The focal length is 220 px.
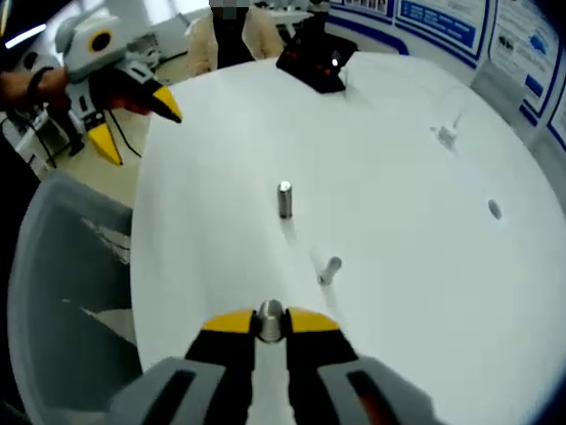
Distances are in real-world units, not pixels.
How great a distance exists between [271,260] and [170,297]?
13.1 cm

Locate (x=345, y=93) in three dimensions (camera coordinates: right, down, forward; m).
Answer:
(0.145, -0.268, 0.420)

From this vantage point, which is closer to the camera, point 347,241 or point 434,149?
point 347,241

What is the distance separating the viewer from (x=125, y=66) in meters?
0.153

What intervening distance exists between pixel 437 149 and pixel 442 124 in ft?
0.393

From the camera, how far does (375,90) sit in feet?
1.419

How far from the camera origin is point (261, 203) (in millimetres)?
278

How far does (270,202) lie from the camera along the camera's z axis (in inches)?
10.93

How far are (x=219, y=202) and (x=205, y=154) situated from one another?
0.356ft

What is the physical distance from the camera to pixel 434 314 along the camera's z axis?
7.38 inches

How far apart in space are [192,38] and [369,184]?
0.859 m

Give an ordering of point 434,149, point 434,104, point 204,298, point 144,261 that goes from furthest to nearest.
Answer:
1. point 434,104
2. point 434,149
3. point 144,261
4. point 204,298

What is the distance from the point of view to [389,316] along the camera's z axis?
7.68 inches

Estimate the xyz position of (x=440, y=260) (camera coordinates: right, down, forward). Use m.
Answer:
(0.207, 0.063, 0.221)

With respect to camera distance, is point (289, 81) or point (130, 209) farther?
point (289, 81)

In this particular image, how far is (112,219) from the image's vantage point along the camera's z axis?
0.836 feet

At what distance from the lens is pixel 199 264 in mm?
237

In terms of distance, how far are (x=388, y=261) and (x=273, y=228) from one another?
0.144 metres

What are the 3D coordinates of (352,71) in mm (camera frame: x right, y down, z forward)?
(205, -402, 496)

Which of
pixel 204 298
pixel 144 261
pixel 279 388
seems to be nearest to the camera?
pixel 279 388

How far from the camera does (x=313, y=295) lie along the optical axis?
0.706 feet

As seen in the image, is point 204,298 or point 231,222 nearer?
point 204,298

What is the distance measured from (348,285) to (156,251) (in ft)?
0.797
